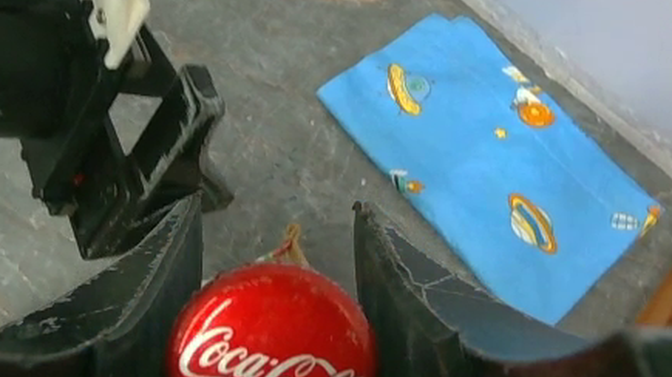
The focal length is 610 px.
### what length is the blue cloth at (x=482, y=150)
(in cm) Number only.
28.1

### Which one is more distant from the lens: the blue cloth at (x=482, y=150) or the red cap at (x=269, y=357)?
blue cloth

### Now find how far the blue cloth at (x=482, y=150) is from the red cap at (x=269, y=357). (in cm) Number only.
49.7

